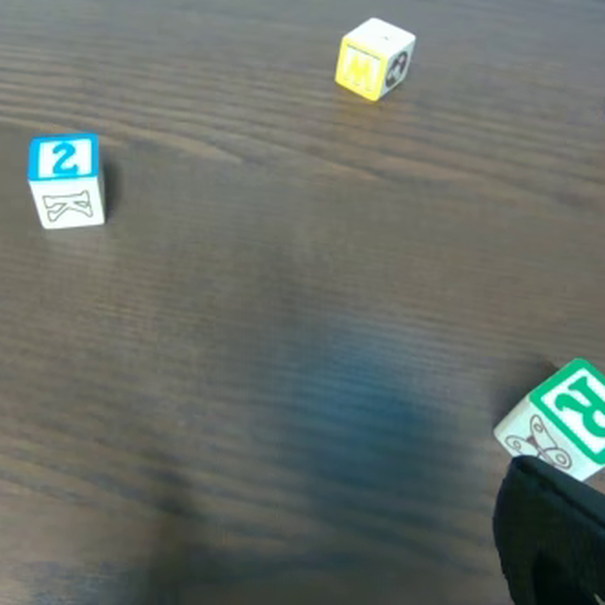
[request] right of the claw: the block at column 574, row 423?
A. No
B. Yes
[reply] B.
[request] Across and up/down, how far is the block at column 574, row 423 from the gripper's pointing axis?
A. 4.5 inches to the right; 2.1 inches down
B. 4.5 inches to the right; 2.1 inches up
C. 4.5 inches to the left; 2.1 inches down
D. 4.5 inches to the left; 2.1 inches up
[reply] A.
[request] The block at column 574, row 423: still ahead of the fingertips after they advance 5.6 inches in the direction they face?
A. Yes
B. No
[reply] B.
